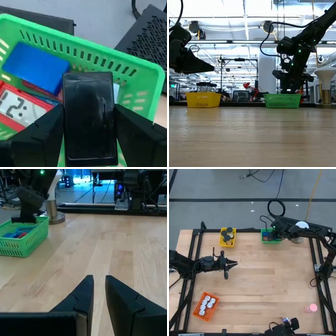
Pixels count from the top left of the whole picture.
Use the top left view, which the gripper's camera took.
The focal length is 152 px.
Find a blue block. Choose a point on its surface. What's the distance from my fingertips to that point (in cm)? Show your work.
Where the fingertips would meet: at (88, 109), depth ≈ 10.9 cm
Blue block: at (36, 67), depth ≈ 14.8 cm
Forward = object depth - fingertip depth = 14.8 - 10.9 = 3.9 cm
Right of the fingertips ≈ -4.7 cm
Down from the fingertips ≈ -3.4 cm
Distance = sqrt(forward^2 + right^2 + down^2) = sqrt(3.9^2 + (-4.7)^2 + (-3.4)^2) = 7.0 cm
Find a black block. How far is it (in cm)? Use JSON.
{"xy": [89, 116], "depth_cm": 9.6}
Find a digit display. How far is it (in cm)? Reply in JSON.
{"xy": [17, 109], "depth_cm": 14.1}
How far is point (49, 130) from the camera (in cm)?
6.8
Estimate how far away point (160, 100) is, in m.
0.170
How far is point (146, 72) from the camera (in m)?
0.127
